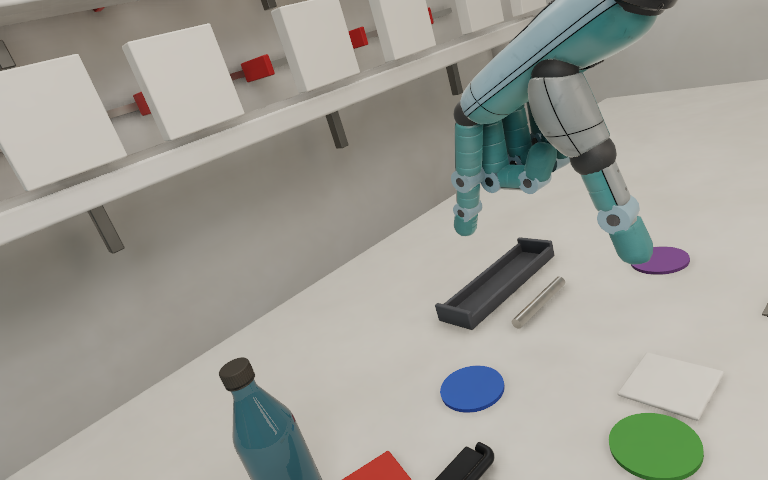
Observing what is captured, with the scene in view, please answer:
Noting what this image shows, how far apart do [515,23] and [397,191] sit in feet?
2.891

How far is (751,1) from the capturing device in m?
1.914

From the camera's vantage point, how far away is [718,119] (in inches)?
56.75

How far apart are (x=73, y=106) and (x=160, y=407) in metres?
0.629

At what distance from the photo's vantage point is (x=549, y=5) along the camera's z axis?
295mm

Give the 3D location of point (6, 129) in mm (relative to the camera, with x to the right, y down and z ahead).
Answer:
(-717, -210, 963)

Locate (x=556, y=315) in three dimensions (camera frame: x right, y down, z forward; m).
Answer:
(0.277, 0.121, 0.814)

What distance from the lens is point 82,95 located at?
3.411 ft

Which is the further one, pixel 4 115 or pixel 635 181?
pixel 635 181

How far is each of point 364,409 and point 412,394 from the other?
7.3cm

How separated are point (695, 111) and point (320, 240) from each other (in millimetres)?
1428

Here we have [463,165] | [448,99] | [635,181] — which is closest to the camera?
[463,165]

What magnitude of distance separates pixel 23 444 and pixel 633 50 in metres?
2.756

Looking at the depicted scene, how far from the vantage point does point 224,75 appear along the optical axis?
4.036 feet

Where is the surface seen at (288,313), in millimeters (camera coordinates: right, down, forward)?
(-207, 159, 1098)

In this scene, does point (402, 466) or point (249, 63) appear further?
point (249, 63)

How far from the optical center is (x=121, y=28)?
1.594m

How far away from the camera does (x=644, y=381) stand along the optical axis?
62.7cm

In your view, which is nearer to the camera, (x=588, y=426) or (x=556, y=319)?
(x=588, y=426)

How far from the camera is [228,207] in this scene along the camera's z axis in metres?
1.880

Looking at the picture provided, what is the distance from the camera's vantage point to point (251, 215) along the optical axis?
6.379 ft

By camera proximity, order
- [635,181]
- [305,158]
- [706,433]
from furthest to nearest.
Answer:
[305,158] → [635,181] → [706,433]

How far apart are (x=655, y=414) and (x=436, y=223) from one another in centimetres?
81.1
